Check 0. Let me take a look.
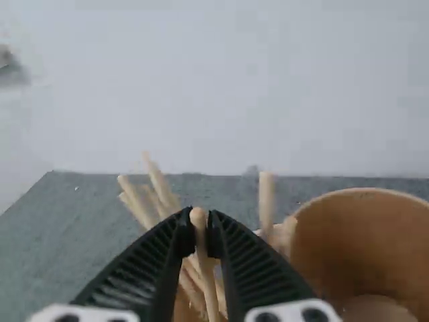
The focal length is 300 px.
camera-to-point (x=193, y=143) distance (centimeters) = 49.3
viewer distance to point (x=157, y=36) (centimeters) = 39.0
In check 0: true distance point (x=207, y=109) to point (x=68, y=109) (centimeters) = 25.7
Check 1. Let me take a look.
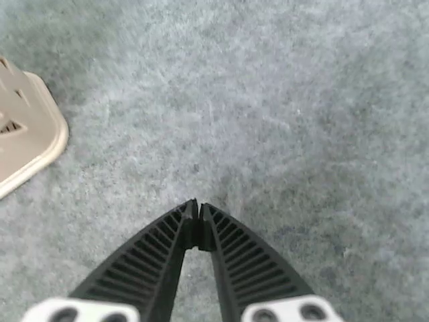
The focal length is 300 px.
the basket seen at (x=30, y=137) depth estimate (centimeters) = 15.5
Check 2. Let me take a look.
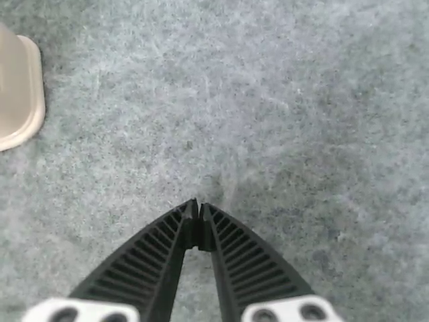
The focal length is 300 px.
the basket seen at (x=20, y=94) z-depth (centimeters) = 14.9
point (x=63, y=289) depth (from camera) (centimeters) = 14.1
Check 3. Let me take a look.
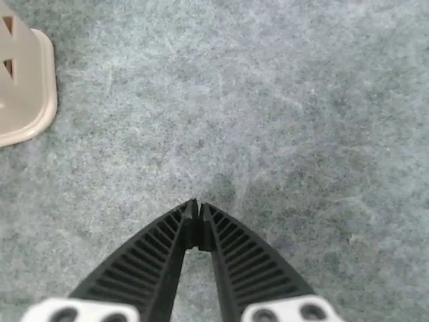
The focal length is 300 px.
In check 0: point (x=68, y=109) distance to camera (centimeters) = 52.2
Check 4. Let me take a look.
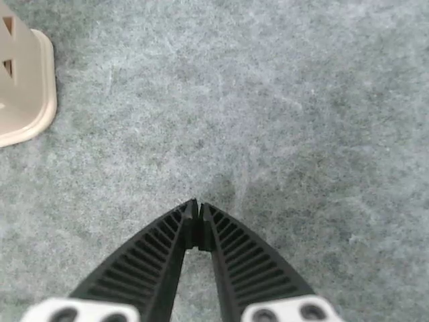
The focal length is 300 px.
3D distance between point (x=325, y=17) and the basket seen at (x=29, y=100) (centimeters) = 15.9
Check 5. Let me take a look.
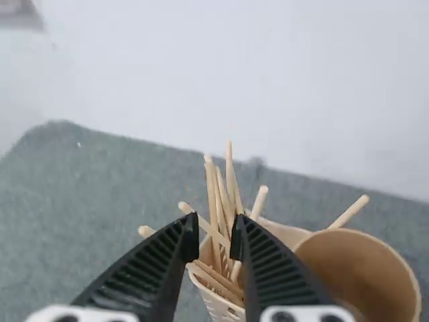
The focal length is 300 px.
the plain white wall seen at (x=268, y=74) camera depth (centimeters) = 40.7
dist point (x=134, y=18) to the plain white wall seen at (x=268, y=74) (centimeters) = 19.8
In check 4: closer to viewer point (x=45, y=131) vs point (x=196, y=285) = point (x=196, y=285)
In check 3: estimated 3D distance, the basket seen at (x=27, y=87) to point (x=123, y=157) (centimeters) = 5.6
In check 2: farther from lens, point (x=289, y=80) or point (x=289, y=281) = point (x=289, y=80)
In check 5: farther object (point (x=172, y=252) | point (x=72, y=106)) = point (x=72, y=106)
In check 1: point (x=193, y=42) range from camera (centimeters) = 18.3
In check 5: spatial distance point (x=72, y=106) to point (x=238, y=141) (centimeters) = 35.1
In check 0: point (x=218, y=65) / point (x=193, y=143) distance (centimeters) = 14.4
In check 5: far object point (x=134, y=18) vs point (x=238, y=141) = point (x=238, y=141)
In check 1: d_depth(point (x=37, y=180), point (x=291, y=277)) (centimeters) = 8.7
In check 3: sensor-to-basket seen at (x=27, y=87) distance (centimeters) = 14.6
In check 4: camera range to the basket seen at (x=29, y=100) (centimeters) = 15.2
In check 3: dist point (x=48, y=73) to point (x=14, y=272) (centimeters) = 10.2
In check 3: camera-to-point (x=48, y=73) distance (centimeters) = 16.2
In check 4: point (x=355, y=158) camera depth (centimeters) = 14.0
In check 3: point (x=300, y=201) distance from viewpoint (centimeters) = 13.7
